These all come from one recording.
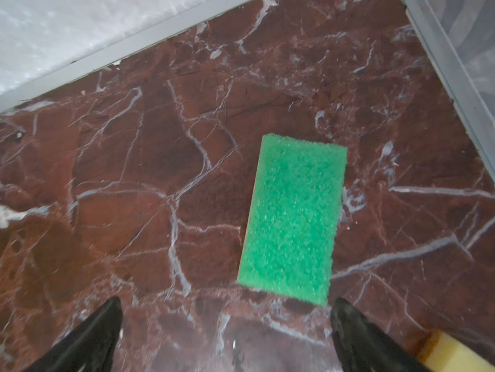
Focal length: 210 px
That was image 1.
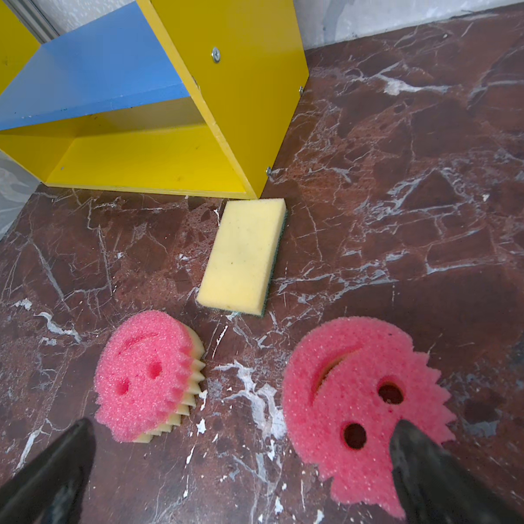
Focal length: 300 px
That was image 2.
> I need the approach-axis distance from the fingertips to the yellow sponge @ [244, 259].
20.2cm
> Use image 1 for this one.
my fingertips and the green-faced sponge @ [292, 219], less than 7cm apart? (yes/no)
no
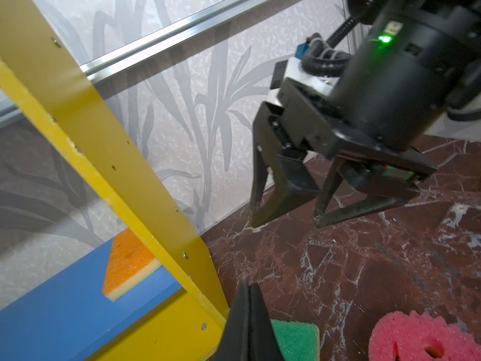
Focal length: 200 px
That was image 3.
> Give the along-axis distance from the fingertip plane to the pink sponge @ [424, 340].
4.4cm
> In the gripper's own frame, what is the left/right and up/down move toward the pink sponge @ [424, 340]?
right by 16.8cm, down by 12.7cm
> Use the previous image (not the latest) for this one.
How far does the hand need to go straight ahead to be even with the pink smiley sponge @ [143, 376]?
13.0cm
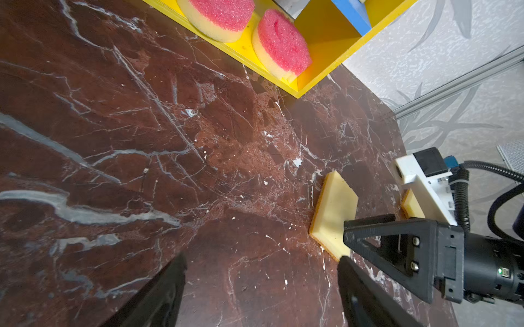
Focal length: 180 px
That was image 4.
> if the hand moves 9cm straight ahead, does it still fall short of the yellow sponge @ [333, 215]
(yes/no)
yes
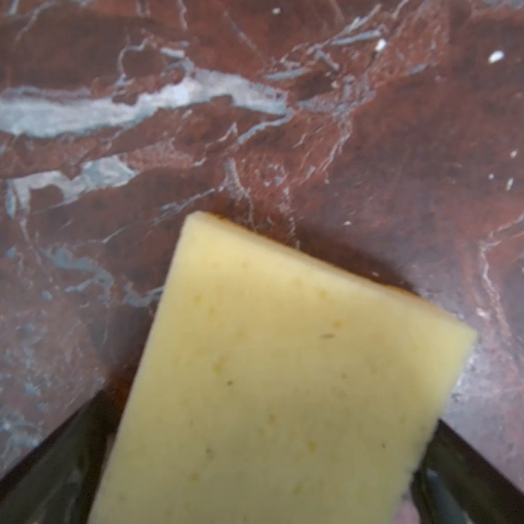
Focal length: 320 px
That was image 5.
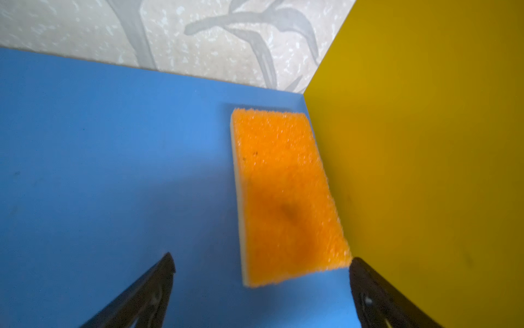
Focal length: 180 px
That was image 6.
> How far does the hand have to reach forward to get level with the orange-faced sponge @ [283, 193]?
4.2cm
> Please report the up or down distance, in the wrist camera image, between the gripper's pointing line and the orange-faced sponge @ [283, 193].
up by 1.5cm
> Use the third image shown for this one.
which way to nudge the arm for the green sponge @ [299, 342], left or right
right
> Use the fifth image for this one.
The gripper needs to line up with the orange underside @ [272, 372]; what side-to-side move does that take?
right by 0.5cm
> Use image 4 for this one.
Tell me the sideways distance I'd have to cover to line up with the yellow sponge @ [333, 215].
right by 11.2cm
